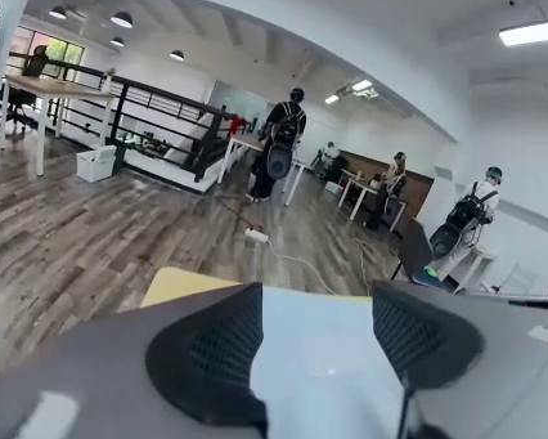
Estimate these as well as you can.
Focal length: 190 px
the surface at [457, 192]/the surface at [452, 240] closer to camera: The surface at [452, 240]
the surface at [227, 210]/the surface at [166, 234] closer to camera: The surface at [166, 234]
Euclidean the surface at [452, 240]–the surface at [470, 61]: 3.04 m
camera range to the surface at [470, 61]: 1.46 m
distance the surface at [227, 210] to the surface at [349, 31]: 2.76 m
range to the surface at [278, 174]: 2.64 m
sensor-to-surface at [349, 31] distance: 1.65 m
the surface at [278, 174] ↔ the surface at [457, 192] distance: 3.06 m
